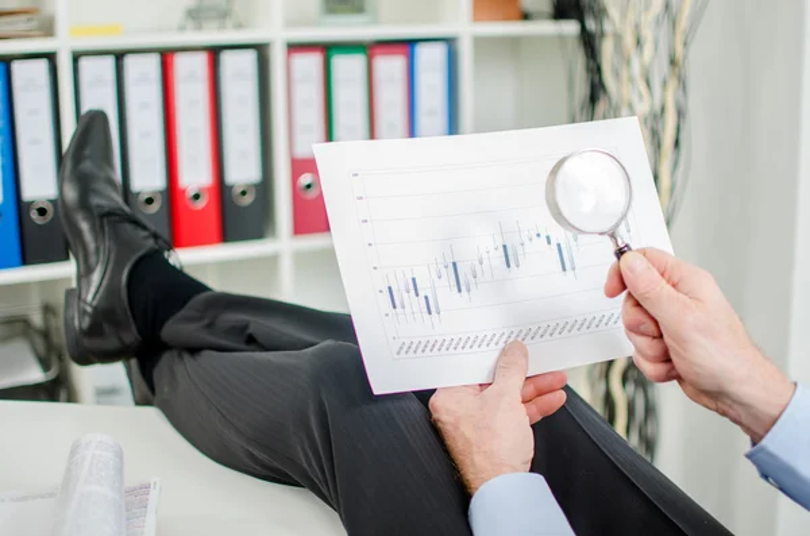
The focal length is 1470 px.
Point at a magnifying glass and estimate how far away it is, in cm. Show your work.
Pixel: (590, 196)
Edge pixels: (567, 155), (625, 253)
Span in pixels = sqrt((625 - 567)^2 + (253 - 155)^2) = 114 px
Actual span ≈ 9.9 cm
Distance from the camera = focal length * actual span / span in pixels = 1470 * 9.9 / 114 = 127.7 cm
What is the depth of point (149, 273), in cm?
180.2
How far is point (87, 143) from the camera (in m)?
1.888
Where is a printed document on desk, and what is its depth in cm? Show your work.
Pixel: (477, 253)
Edge pixels: (339, 258), (668, 242)
Span in pixels = sqrt((668 - 339)^2 + (258 - 242)^2) = 329 px
Actual span ≈ 30.5 cm
Distance from the camera = focal length * actual span / span in pixels = 1470 * 30.5 / 329 = 136.3 cm
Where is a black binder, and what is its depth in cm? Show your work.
Pixel: (38, 158)
Edge pixels: (33, 58), (43, 261)
Span in pixels = sqrt((43 - 33)^2 + (261 - 58)^2) = 203 px
Actual span ≈ 27.3 cm
Distance from the camera = focal length * actual span / span in pixels = 1470 * 27.3 / 203 = 197.7 cm
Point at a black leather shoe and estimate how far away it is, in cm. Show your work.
Pixel: (100, 246)
Edge pixels: (92, 111), (105, 362)
Span in pixels = sqrt((105 - 92)^2 + (362 - 111)^2) = 251 px
Actual span ≈ 31.2 cm
Distance from the camera = focal length * actual span / span in pixels = 1470 * 31.2 / 251 = 182.7 cm
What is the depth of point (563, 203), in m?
1.271
